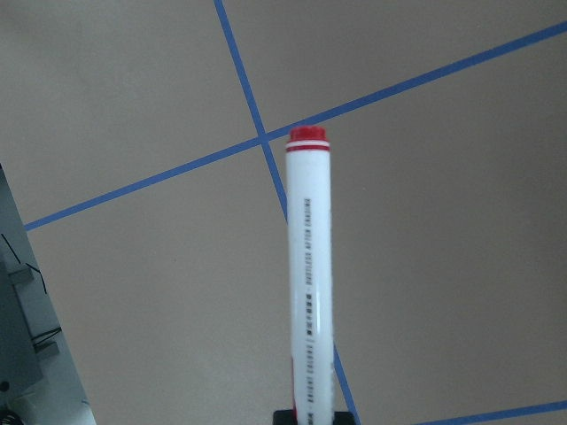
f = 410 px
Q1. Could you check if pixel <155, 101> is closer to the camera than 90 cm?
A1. yes

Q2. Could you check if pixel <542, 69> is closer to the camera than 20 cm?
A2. no

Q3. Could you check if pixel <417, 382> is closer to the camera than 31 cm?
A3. no

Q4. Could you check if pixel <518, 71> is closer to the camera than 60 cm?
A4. yes

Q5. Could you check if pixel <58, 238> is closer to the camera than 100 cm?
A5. yes

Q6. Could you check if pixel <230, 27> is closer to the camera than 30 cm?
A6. no

